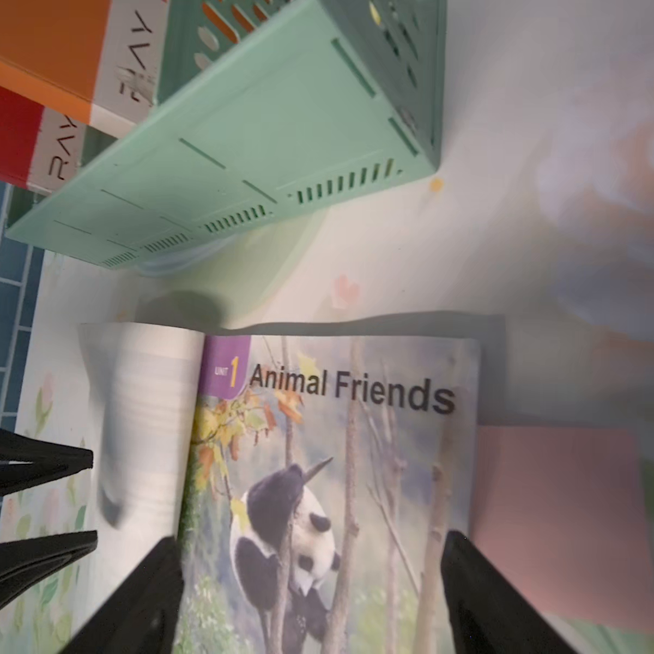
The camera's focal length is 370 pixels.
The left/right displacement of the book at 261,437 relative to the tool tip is 0.020 metres left.
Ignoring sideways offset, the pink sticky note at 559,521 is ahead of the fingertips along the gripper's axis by 0.019 metres.
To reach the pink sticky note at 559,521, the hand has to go right.
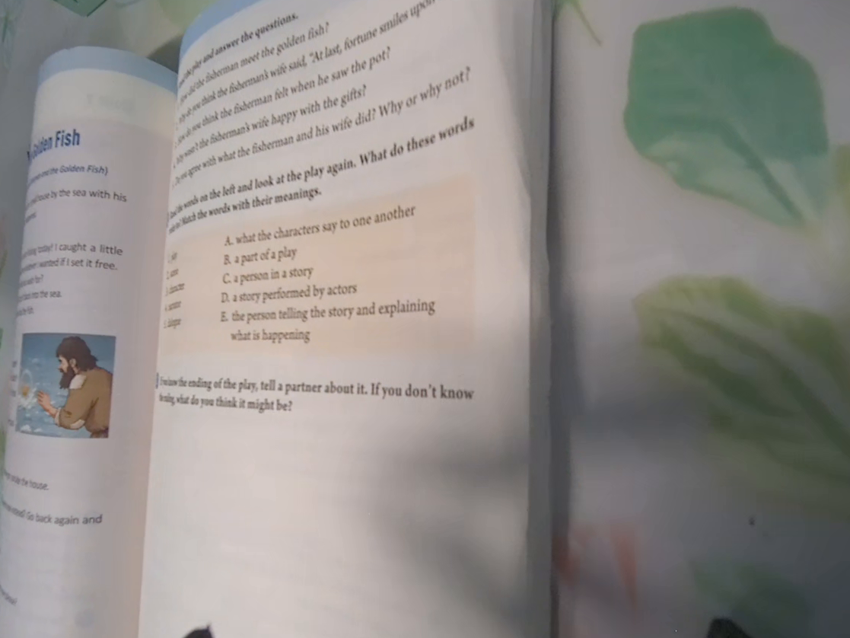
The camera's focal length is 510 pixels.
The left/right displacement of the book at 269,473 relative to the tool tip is 0.051 metres left.
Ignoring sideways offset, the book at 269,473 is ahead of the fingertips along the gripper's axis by 0.055 metres.
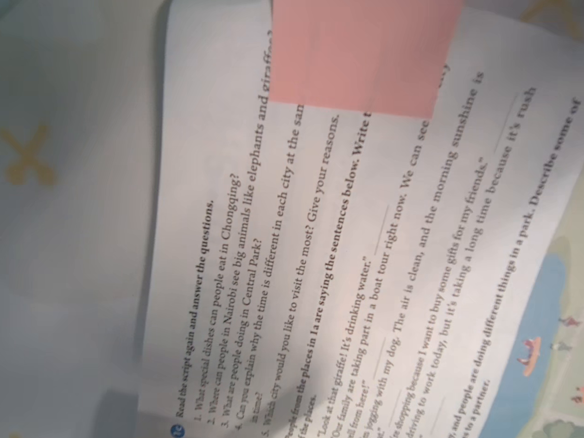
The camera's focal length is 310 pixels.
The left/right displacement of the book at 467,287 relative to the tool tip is 0.062 metres right.
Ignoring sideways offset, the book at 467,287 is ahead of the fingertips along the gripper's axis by 0.036 metres.
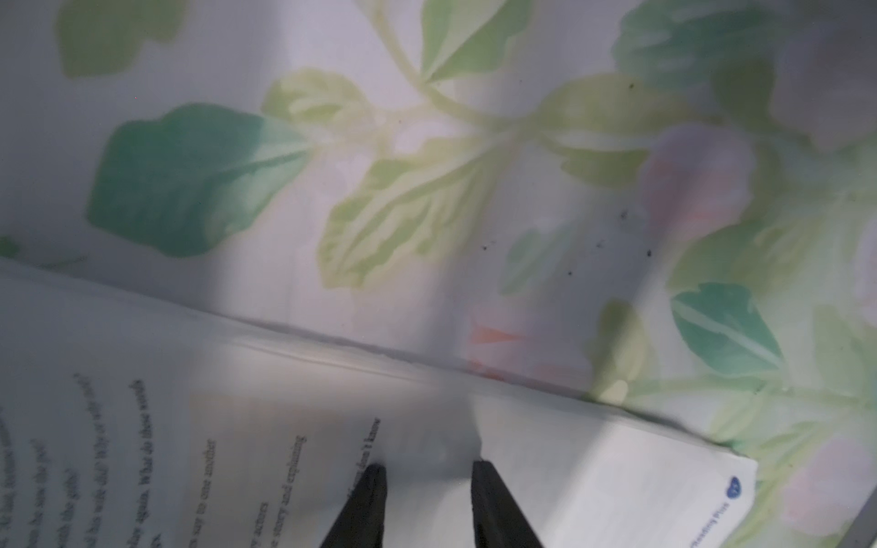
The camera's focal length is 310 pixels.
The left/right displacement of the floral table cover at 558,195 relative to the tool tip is 0.036 metres right.
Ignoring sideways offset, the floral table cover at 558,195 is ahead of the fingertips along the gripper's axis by 0.025 metres.
